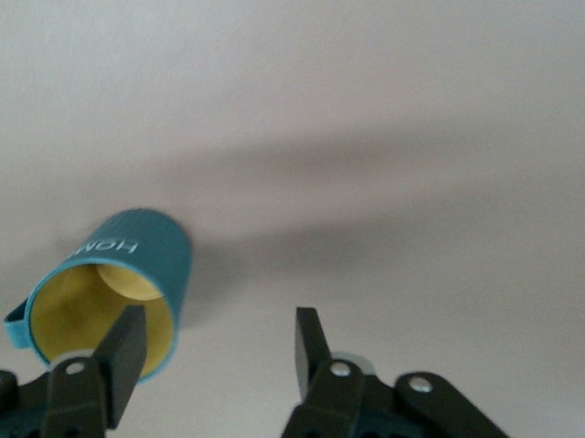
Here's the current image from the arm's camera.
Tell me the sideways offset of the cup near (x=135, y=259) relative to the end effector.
left 5.5 cm
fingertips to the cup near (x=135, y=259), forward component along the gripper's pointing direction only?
about 8.5 cm
